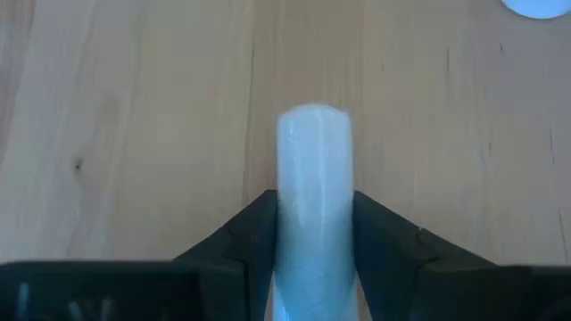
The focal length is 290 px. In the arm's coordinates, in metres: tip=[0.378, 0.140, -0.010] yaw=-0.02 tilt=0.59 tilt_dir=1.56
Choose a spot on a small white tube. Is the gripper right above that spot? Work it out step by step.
Small white tube: at (314, 152)
Where the gripper would land: (313, 210)
Gap right in the image ~ -0.001 m
Gap up in the image ~ 0.018 m
Image right, in the arm's axes = (cos(yaw), sin(yaw)) = (cos(-0.02), sin(-0.02)) = (1.000, -0.020)
Image up, in the arm's axes = (-sin(yaw), cos(yaw)) = (0.020, 1.000)
Move = gap right * image right + gap up * image up = -0.001 * (1.000, -0.020) + 0.018 * (0.020, 1.000) = (-0.001, 0.018) m
Goal = tip + move = (0.378, 0.140) + (-0.001, 0.018) = (0.377, 0.158) m
Distance to move = sqrt((-0.001)**2 + 0.018**2) = 0.018 m
Lined up (within 0.02 m)? 0.018 < 0.02, so yes
